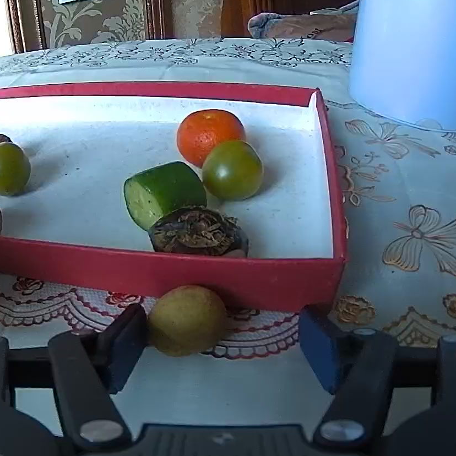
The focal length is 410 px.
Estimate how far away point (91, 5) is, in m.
0.898
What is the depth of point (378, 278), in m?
0.189
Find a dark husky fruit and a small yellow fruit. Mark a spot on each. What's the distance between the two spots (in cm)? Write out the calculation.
Dark husky fruit: at (199, 234), depth ~ 18.0 cm
Small yellow fruit: at (186, 320), depth ~ 14.7 cm
Offset across the image ~ 3.0 cm
Depth offset = 18.0 - 14.7 = 3.3 cm
Straight-line distance = sqrt(offset across the image**2 + depth offset**2) = sqrt(3.0**2 + 3.3**2) = 4.5 cm
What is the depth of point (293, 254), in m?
0.203
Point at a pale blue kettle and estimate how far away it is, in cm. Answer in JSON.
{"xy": [433, 14], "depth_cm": 28.7}
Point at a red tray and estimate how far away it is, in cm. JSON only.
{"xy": [256, 286], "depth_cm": 16.4}
